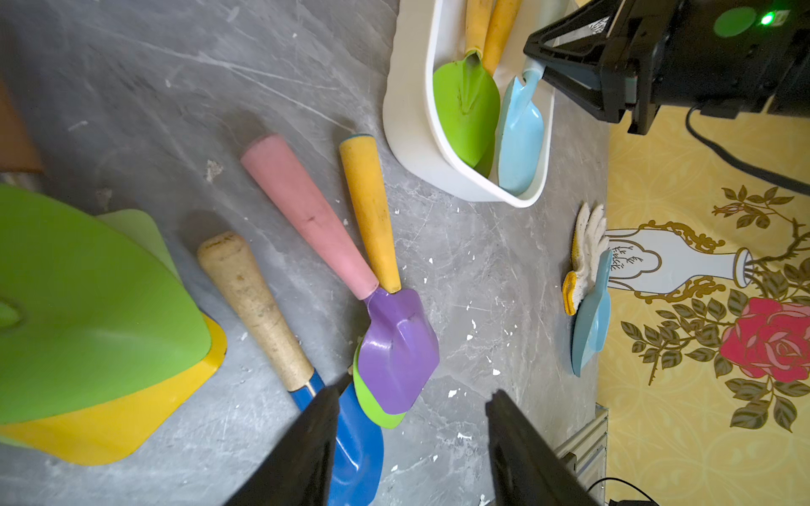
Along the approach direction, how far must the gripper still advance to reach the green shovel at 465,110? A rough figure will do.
20cm

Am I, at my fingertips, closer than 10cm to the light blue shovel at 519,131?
no

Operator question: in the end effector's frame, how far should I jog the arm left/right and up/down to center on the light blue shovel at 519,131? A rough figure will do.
right 10cm; up 6cm

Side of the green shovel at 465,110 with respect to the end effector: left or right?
right

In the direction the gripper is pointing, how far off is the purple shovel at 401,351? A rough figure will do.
8cm

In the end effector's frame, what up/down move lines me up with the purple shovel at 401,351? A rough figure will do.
down 6cm

